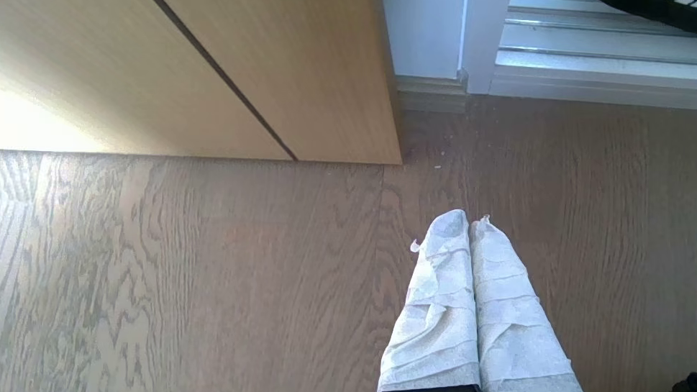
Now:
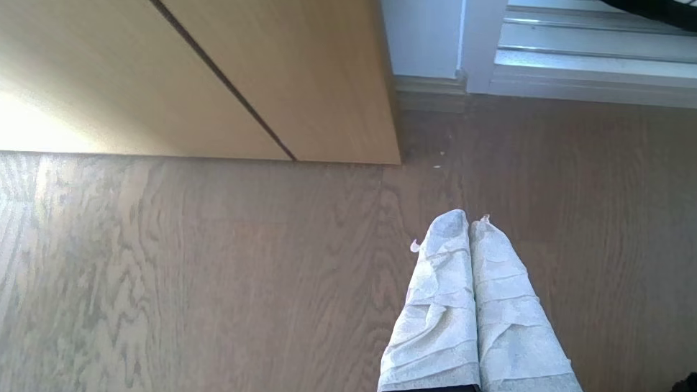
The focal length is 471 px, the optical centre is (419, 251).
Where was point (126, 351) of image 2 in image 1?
[127, 350]
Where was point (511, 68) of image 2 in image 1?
[512, 69]
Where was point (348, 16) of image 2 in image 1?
[350, 16]
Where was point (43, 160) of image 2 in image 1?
[44, 159]
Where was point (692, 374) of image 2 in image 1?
[692, 374]
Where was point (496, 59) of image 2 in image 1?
[497, 59]
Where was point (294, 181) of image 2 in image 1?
[295, 181]
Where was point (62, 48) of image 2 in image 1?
[64, 47]
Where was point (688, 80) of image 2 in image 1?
[689, 81]
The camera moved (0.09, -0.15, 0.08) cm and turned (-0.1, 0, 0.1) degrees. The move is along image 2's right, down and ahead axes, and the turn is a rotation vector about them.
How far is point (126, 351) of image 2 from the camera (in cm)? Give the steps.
In image 1: (127, 350)
Lens distortion: small
Without the rotation = (127, 350) rotated by (0.1, 0, -0.1) degrees = (127, 350)
Disparity in x = 127 - 126 = 1 px, too small to triangulate
Depth ≈ 67.1 cm
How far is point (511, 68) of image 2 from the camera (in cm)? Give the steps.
In image 1: (512, 69)
Lens distortion: small
Without the rotation = (512, 69) rotated by (0.1, 0, -0.1) degrees = (512, 68)
Disparity in x = 512 - 511 = 1 px, too small to triangulate
Depth ≈ 65.8 cm
